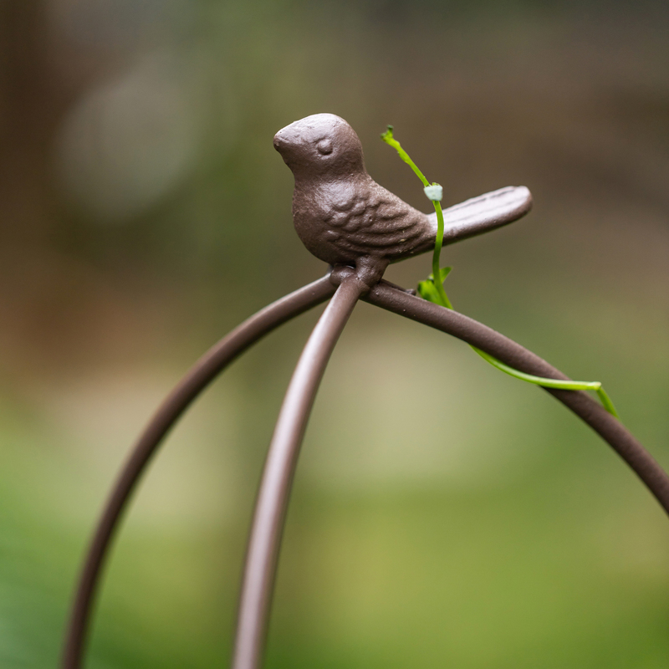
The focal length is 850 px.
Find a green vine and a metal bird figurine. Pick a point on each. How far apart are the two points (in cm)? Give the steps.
Green vine: pixel (441, 298), depth: about 26.2 cm
Metal bird figurine: pixel (367, 204), depth: about 24.0 cm
Difference in the image plane: about 3.5 cm
Depth difference = 26.2 - 24.0 = 2.2 cm
Distance = sqrt(difference in the image plane^2 + depth difference^2) = sqrt(3.5^2 + 2.2^2) = 4.1 cm
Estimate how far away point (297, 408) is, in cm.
21.3
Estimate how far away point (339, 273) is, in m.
0.248
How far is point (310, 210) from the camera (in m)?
0.243
